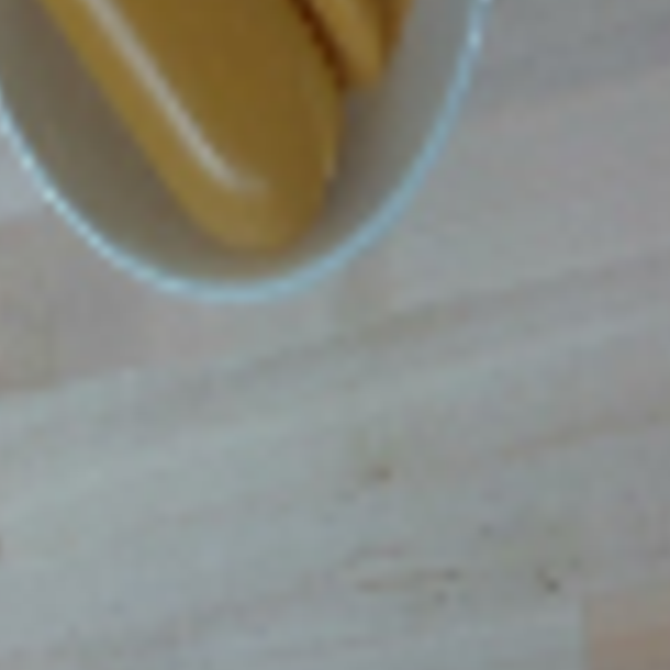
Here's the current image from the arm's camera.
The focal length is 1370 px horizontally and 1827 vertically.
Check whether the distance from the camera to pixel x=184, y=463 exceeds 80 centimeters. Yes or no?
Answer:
no
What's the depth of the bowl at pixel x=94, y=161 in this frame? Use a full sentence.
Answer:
The range from the camera to the bowl at pixel x=94, y=161 is 30 centimeters.
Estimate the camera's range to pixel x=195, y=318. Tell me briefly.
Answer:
Pixel x=195, y=318 is at a depth of 35 centimeters.
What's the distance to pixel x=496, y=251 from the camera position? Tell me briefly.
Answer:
The z-distance from the camera to pixel x=496, y=251 is 35 centimeters.
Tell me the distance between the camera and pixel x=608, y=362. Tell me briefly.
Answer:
The distance from the camera to pixel x=608, y=362 is 36 centimeters.
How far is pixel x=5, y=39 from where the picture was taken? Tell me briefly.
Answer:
The camera depth at pixel x=5, y=39 is 29 centimeters.
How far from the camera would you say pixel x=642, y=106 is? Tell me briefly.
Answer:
From the lens, pixel x=642, y=106 is about 35 centimeters away.
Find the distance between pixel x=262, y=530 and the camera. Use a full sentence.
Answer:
From the viewpoint of this photo, pixel x=262, y=530 is 37 centimeters away.
